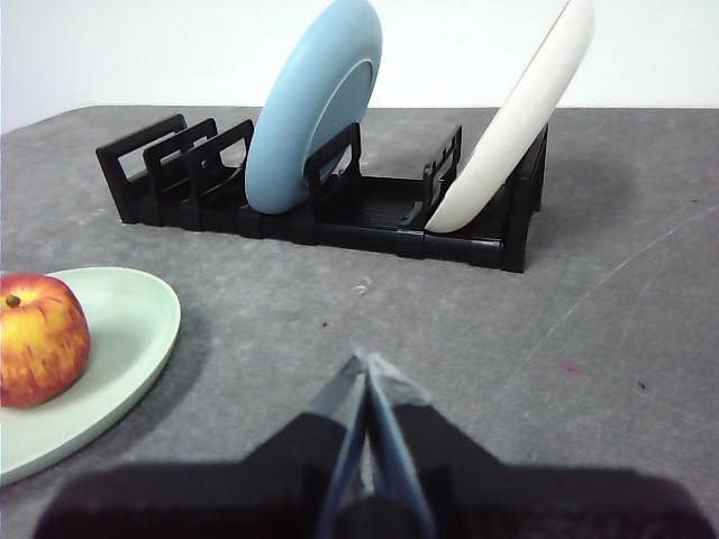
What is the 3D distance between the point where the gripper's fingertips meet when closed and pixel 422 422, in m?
0.042

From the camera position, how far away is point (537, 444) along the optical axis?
25.3 cm

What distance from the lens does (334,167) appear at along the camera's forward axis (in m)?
0.477

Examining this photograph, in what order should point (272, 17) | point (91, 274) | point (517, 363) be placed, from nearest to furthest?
point (517, 363) < point (91, 274) < point (272, 17)

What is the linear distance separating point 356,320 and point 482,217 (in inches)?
5.47

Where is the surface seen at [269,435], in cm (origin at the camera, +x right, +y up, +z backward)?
(-5.4, -9.1, -27.4)

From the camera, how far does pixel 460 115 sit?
0.716m

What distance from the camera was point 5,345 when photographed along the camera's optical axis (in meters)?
0.271

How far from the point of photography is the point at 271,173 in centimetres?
38.1

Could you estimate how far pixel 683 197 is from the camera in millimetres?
450

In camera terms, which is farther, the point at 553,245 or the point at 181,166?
the point at 181,166

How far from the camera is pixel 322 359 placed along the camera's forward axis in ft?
1.049

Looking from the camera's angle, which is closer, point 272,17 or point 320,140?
point 320,140

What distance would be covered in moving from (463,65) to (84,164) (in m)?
0.538

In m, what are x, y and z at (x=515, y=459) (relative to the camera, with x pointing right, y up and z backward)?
(0.071, -0.093, -0.247)

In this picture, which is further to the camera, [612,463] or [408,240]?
[408,240]

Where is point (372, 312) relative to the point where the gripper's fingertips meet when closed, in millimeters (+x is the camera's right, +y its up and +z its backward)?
(3, -6, -222)

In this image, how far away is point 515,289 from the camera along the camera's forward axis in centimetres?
36.2

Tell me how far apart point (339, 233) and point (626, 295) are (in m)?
0.222

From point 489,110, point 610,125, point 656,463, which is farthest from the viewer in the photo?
point 489,110

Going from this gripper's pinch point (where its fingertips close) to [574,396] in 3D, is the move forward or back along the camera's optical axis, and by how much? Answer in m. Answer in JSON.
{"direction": "forward", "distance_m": 0.142}

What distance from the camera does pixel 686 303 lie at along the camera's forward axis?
0.330m

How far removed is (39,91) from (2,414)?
2.971ft

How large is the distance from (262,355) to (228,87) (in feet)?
2.205

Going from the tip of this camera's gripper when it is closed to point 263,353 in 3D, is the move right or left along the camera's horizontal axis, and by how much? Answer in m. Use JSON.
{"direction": "left", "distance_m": 0.068}

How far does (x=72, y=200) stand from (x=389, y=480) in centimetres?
60.9

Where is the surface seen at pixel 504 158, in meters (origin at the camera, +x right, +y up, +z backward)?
(0.083, 0.067, -0.310)
